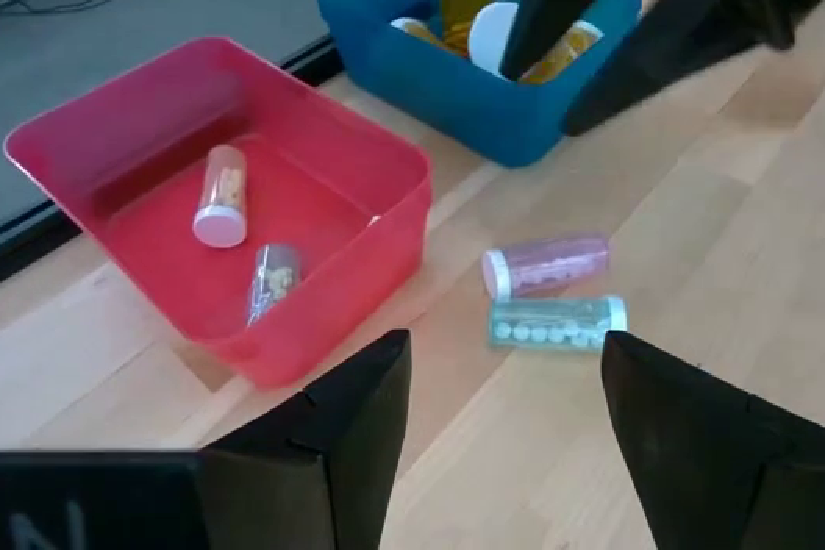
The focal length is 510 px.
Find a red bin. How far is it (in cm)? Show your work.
Location: (364, 150)
Edges: (133, 70), (370, 313)
Span in the image = √((370 − 133)² + (313 − 70)²) = 339 px
True span ≈ 18.5 cm
Depth = focal length × true span ÷ span in the image = 510 × 18.5 ÷ 339 = 27.8 cm
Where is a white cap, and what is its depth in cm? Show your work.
Location: (221, 228)
Edges: (192, 226), (246, 226)
Span in the image = 246 − 192 = 54 px
True span ≈ 2.8 cm
Depth = focal length × true span ÷ span in the image = 510 × 2.8 ÷ 54 = 26.4 cm
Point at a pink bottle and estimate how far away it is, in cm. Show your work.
Location: (547, 266)
Edges: (541, 239), (552, 288)
Span in the image = √((552 − 541)² + (288 − 239)²) = 50 px
True span ≈ 2.7 cm
Depth = focal length × true span ÷ span in the image = 510 × 2.7 ÷ 50 = 27.5 cm
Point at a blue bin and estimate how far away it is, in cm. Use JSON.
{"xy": [494, 125], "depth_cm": 30.5}
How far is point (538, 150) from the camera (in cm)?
31.6
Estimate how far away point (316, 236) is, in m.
0.295
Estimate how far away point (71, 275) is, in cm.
28.0
